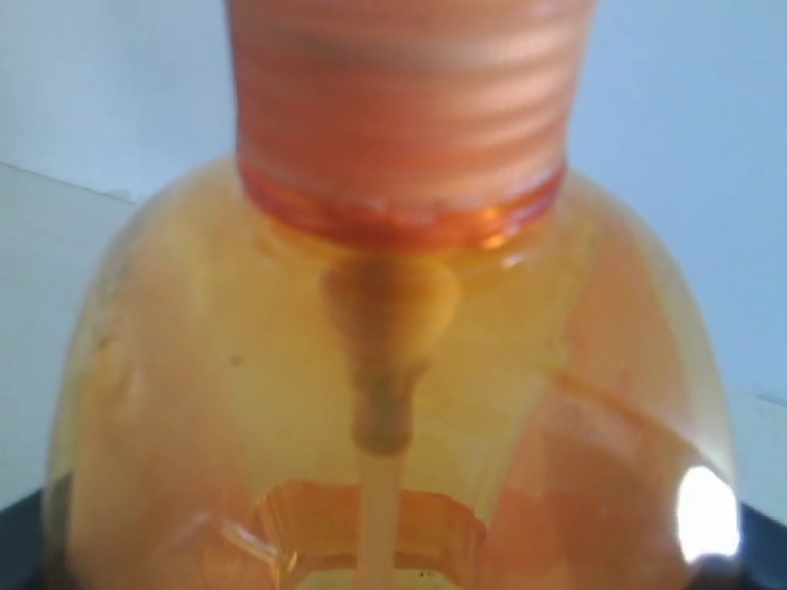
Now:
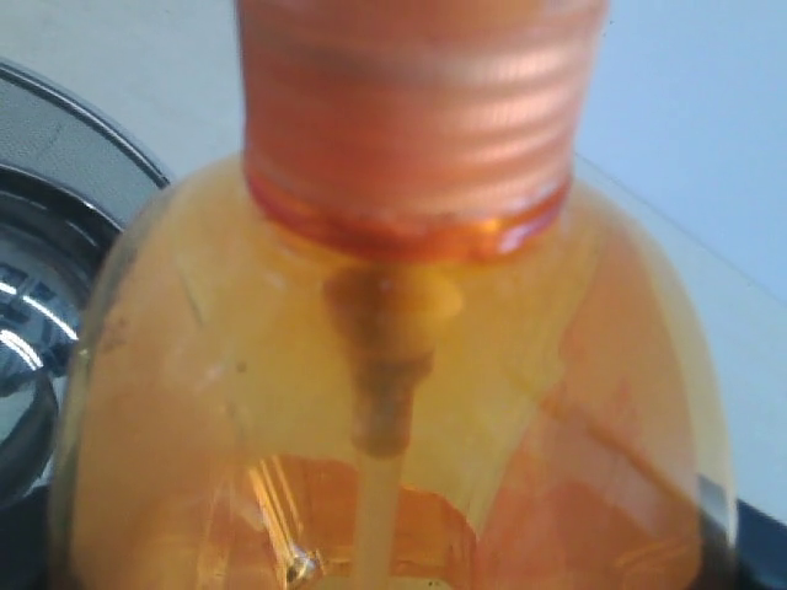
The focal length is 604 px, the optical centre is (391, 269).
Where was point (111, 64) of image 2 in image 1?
out of view
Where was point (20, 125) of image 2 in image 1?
out of view
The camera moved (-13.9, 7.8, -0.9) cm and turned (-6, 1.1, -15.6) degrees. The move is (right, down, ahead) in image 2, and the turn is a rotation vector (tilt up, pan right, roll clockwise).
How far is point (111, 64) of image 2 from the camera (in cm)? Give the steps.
In image 1: out of view, so can't triangulate
Estimated depth ≈ 34.2 cm
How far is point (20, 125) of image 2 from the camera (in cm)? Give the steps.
In image 1: out of view, so can't triangulate
Estimated depth ≈ 21.8 cm
